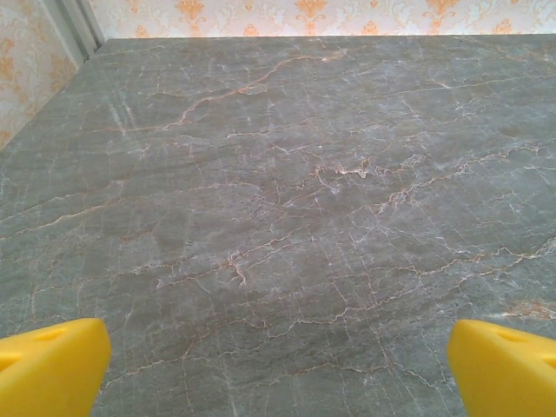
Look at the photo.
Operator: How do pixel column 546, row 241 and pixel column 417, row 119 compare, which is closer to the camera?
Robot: pixel column 546, row 241
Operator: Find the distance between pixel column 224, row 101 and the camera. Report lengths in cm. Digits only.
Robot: 31.1
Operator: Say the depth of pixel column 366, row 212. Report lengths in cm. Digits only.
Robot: 21.7
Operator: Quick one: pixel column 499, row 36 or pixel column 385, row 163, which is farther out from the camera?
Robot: pixel column 499, row 36
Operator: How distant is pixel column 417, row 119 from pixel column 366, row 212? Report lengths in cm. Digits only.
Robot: 10.9
